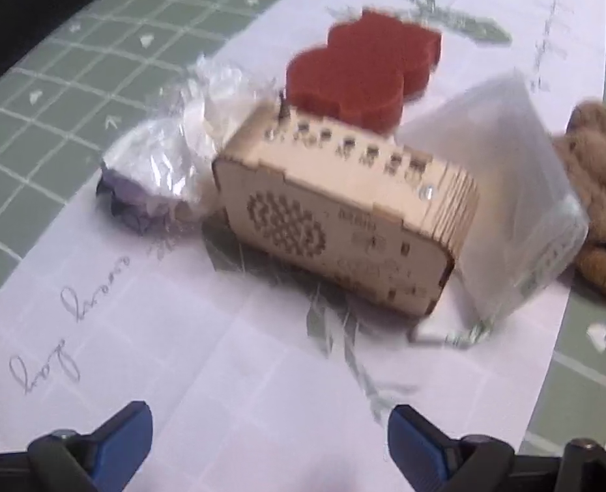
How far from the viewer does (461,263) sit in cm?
24.3

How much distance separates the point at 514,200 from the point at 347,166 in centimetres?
8.2

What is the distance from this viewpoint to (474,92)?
271 mm

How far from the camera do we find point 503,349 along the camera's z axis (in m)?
0.231

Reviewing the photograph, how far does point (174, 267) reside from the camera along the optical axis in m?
0.261

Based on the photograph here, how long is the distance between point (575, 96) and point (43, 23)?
19.53 inches

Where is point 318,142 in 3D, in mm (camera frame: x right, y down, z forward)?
(7, -45, 208)

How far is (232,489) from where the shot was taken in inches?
7.82

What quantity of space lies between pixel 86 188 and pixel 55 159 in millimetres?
45

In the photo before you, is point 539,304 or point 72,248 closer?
point 539,304

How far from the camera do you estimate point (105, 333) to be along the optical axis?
24.1cm

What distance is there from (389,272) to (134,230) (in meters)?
0.150

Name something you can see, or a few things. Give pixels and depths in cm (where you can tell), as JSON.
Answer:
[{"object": "red sponge", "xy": [363, 66], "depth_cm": 30.3}, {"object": "plastic-wrapped purple flower", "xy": [161, 170], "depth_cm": 24.1}, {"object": "clear plastic bag", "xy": [507, 196]}, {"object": "wooden radio box", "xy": [344, 209], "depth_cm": 19.7}]

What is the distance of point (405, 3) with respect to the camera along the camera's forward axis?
407 mm

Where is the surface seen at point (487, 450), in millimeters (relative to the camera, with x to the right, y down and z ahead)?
(37, 39, 86)

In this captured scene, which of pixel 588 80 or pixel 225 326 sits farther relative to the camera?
pixel 588 80

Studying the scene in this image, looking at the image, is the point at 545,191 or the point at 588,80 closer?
the point at 545,191

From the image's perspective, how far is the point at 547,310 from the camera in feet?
0.796
